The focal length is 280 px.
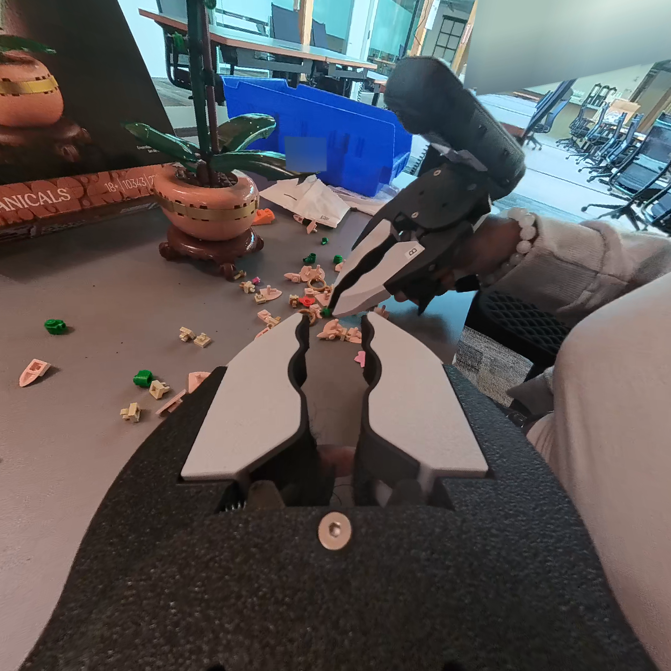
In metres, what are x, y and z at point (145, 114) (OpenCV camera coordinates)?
(-0.176, -0.205, 0.261)

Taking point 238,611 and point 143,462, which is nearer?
point 238,611

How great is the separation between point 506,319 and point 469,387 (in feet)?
1.145

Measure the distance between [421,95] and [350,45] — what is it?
22.271 ft

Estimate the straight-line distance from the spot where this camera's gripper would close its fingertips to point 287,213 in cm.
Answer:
29.2

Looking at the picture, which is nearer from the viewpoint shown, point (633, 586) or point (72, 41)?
point (633, 586)

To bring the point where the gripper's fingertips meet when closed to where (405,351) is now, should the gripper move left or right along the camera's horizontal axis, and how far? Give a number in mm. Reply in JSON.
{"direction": "right", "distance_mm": 24}

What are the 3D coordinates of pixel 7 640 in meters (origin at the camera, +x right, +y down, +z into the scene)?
(-0.117, 0.108, 0.100)

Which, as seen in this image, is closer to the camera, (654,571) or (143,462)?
(143,462)

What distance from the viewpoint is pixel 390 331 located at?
0.111 m

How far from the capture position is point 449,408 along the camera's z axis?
0.078 meters

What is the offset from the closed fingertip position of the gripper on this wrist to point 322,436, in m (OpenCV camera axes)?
(-0.009, 0.072, 0.031)

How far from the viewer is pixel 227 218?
0.750ft

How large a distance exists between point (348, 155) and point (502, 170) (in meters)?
0.306

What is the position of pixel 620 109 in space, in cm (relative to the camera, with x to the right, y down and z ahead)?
(461.8, -366.7, 456.2)

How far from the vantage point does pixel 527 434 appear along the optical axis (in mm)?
234

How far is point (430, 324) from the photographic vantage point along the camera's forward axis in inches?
10.87

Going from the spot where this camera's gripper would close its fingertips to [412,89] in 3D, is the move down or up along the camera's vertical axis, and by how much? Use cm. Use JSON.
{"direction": "up", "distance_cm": 12.7}

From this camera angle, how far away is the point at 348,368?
21.7 cm

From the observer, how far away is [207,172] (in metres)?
0.224

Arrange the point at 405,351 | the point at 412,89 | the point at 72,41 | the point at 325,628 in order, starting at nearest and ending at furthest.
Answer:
the point at 325,628 < the point at 405,351 < the point at 412,89 < the point at 72,41

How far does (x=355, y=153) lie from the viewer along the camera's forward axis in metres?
0.434

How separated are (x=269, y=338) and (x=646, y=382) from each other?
186mm

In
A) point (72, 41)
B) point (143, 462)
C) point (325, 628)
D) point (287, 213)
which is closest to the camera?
point (325, 628)

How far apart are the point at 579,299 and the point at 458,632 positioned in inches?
11.72

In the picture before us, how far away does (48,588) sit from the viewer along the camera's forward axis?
110mm
